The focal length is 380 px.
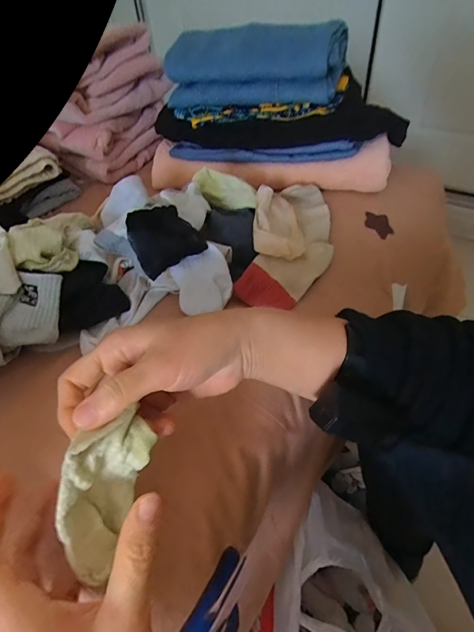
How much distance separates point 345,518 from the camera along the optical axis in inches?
18.16

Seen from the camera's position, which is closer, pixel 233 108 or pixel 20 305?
pixel 20 305

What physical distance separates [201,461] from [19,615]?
0.148 metres

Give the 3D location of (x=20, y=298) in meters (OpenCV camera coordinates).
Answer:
(-0.199, -0.016, 0.352)

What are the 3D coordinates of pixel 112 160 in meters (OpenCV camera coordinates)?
(-0.195, -0.243, 0.596)

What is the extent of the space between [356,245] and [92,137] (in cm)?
42.3

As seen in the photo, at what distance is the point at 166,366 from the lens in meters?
0.233

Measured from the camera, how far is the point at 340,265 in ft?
1.483

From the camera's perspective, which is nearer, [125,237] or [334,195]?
[125,237]

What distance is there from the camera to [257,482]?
32.3 centimetres

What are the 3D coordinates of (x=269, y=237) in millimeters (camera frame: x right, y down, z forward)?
(35, -85, 414)

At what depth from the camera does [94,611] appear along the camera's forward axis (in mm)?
187

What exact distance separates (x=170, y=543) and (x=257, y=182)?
460 mm

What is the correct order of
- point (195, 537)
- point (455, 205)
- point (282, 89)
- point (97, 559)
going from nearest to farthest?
1. point (97, 559)
2. point (195, 537)
3. point (282, 89)
4. point (455, 205)

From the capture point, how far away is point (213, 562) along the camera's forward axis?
0.290 metres

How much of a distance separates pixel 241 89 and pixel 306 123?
96 millimetres

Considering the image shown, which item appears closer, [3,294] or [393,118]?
[3,294]

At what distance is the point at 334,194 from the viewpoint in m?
0.529

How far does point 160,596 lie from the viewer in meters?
0.263

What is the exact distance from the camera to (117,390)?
0.222 meters

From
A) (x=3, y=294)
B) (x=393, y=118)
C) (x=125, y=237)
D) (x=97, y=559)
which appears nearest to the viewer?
(x=97, y=559)

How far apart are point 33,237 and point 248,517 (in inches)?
12.35

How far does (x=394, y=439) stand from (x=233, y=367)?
0.129 metres
